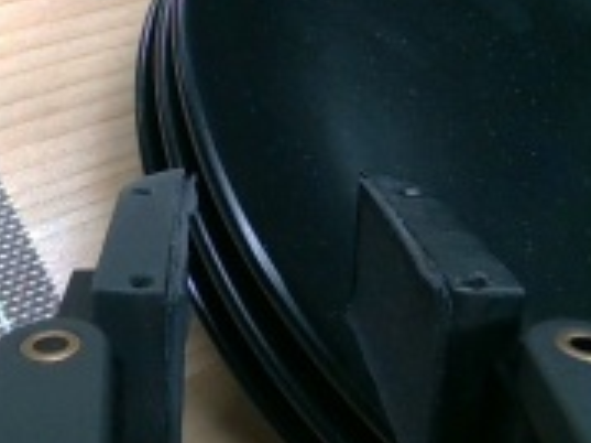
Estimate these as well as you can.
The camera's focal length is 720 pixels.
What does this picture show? A close-up of a robot gripper with its two dark fingers around the rim of a stack of black dishes on a light wooden surface.
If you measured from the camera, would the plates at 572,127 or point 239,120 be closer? point 239,120
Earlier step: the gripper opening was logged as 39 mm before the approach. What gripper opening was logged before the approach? 39 mm
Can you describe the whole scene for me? A stack of shiny black dishes sits on a pale wood-grain surface, filling most of the right side of the view. Two dark gripper fingers reach in from the bottom, one on each side of the dishes' rims. At the left edge there is part of a grey and white patterned item.
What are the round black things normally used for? They are normally used for serving or holding food.
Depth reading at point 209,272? ~10.9 centimeters
